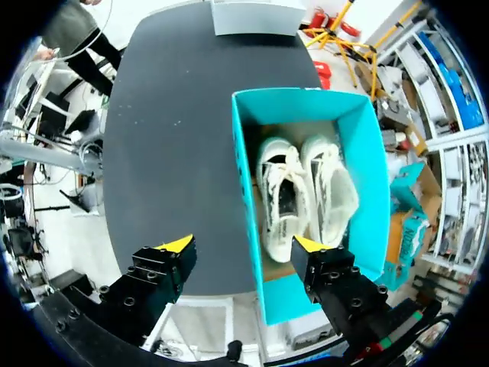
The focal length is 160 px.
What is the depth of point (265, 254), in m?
0.354
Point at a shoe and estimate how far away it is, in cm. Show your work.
Position in the image: (280, 173)
Endpoints: (263, 201), (307, 197)
Size in the image = sqrt((307 - 263)^2 + (201 - 197)^2) = 44 px
Actual size ≈ 8.2 cm
Depth = focal length * actual size / size in the image = 160 * 8.2 / 44 = 29.8 cm
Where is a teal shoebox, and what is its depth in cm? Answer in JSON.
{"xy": [265, 108], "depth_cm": 27.7}
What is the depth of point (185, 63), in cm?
36.2
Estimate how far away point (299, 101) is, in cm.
25.9
